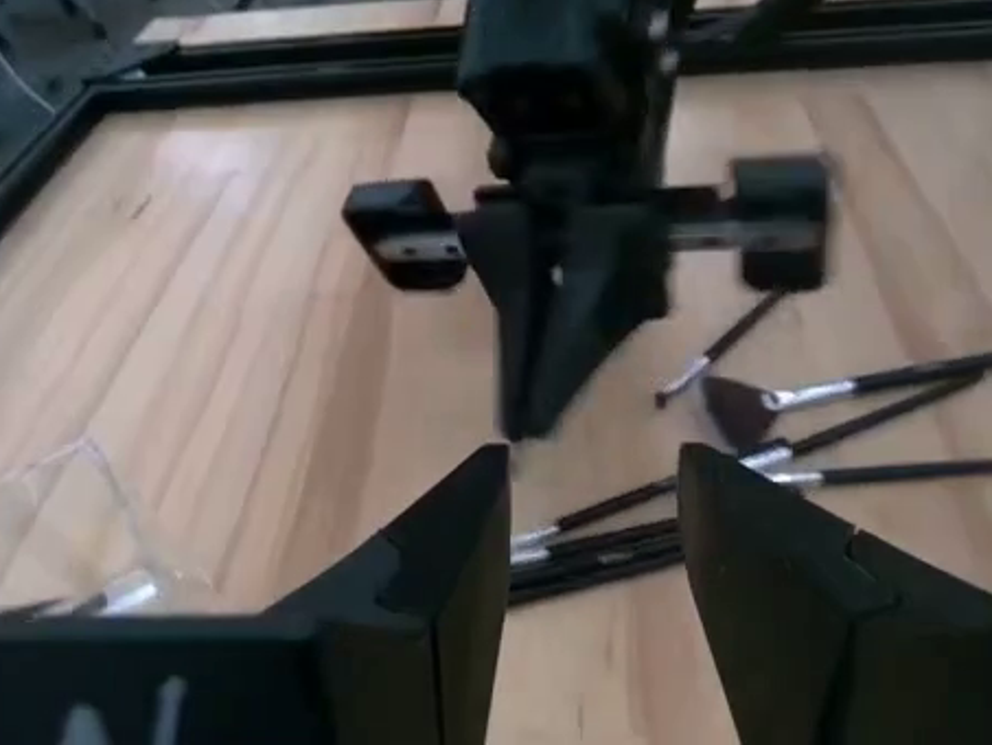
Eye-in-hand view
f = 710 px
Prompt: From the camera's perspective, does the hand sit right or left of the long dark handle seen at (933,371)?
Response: left

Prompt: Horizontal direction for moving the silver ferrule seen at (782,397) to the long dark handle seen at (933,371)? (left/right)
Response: right

